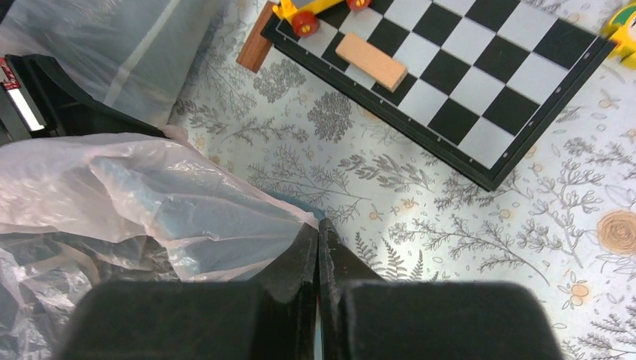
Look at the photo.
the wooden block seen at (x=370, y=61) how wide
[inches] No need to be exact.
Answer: 1 inch
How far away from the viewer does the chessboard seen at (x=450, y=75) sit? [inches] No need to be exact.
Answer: 12 inches
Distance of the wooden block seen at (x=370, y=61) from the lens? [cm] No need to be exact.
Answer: 33 centimetres
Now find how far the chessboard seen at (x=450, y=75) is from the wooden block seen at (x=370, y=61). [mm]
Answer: 79 millimetres
